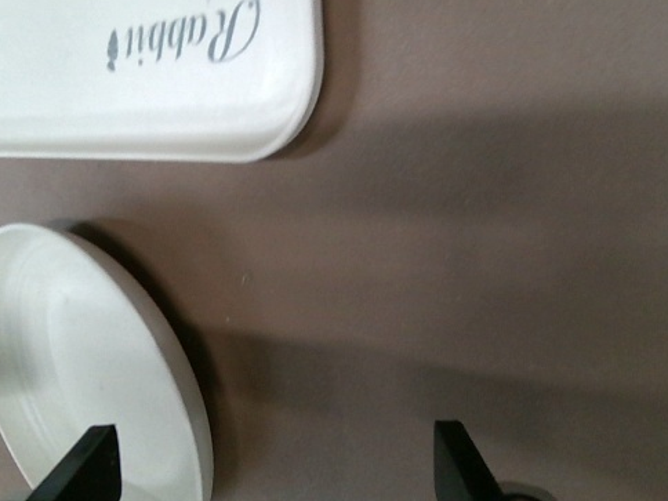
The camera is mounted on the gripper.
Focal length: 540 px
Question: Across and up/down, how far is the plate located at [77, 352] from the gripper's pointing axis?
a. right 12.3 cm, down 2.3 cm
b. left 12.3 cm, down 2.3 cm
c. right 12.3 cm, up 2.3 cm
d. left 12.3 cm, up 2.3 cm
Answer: b. left 12.3 cm, down 2.3 cm

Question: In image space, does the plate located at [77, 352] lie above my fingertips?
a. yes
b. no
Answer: a. yes

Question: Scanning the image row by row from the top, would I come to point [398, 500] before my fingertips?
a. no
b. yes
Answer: a. no

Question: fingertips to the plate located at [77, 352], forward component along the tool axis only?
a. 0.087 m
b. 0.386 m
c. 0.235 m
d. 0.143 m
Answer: d. 0.143 m

